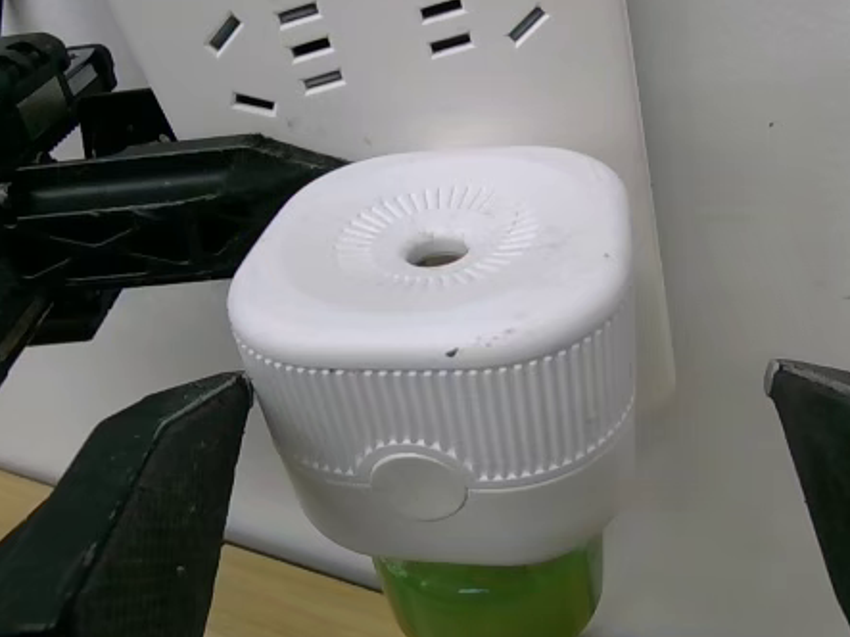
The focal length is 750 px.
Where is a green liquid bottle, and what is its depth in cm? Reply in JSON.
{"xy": [490, 603], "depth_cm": 11.5}
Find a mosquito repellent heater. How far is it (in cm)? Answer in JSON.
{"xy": [440, 346], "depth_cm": 8.6}
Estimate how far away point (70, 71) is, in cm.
16.5
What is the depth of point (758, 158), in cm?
16.1
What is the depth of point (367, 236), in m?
0.111
